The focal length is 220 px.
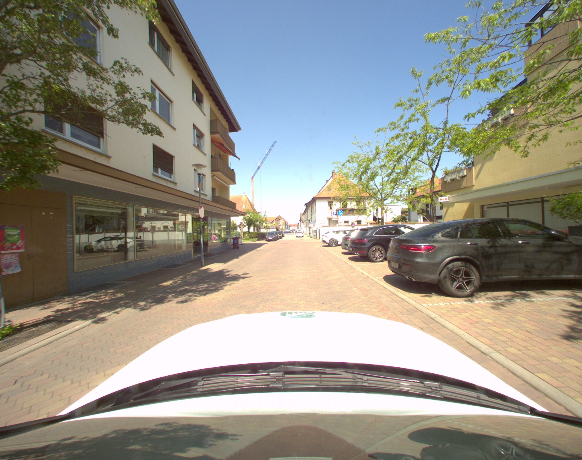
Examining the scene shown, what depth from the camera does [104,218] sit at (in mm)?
13360

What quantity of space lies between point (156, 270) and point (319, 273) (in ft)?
22.6

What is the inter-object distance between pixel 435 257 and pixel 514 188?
10.9 m

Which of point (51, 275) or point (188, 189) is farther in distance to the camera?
point (188, 189)

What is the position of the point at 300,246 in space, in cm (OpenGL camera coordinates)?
(49, -172, -2193)

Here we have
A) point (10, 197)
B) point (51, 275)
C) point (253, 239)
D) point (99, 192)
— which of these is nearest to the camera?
point (10, 197)

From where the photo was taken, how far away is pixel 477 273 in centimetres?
456

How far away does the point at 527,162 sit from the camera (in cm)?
1247

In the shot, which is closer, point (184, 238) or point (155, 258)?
point (155, 258)

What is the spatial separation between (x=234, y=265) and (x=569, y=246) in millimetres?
10434

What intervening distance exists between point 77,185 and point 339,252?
40.5 ft

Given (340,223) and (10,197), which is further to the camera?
(340,223)

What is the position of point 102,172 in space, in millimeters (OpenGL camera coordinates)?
(-4692, 1359, -5295)

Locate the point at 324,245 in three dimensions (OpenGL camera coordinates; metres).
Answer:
(2.97, -1.62, -21.85)

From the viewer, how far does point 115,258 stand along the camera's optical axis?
874cm

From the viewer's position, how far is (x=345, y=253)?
13.4 metres

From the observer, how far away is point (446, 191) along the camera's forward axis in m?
19.3

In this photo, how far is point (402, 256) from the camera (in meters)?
5.03

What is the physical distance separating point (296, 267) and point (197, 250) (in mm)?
9547

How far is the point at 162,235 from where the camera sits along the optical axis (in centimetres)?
1298

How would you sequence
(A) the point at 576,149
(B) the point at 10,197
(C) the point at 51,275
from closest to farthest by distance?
1. (B) the point at 10,197
2. (C) the point at 51,275
3. (A) the point at 576,149

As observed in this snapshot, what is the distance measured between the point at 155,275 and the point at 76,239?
102 inches

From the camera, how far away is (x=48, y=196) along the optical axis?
5449 mm
